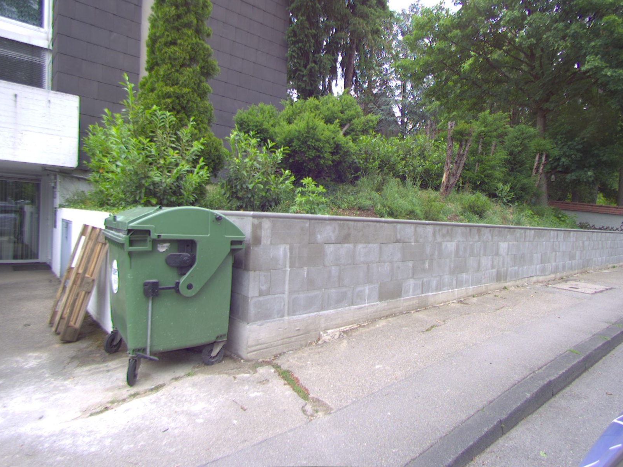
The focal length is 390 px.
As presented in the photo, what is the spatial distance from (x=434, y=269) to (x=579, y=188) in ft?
70.0

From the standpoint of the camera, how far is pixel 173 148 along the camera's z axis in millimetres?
5267

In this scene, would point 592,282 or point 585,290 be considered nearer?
point 585,290

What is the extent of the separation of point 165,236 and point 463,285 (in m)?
5.05

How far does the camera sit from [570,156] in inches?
672

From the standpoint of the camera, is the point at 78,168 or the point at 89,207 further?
the point at 78,168

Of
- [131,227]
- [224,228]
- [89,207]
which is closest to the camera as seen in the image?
[131,227]

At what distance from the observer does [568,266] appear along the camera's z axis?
32.3 feet

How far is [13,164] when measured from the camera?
24.6 feet

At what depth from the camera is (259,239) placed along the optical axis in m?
3.83

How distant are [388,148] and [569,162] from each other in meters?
11.6

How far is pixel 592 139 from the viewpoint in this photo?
16.9 meters

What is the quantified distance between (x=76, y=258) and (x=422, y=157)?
10.2 m

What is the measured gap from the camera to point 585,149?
17403 millimetres

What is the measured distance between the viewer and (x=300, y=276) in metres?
4.20

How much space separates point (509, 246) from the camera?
296 inches

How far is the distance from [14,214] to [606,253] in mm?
16763

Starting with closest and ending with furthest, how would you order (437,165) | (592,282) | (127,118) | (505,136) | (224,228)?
1. (224,228)
2. (127,118)
3. (592,282)
4. (437,165)
5. (505,136)

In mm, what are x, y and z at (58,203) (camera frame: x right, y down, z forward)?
(-5014, -566, 7715)

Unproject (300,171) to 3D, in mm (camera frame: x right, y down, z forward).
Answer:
(-211, -1196, 7675)

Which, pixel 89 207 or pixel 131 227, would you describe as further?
pixel 89 207

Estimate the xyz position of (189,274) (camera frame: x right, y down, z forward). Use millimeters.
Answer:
(-1033, 333, 3279)

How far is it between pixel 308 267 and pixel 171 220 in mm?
1587
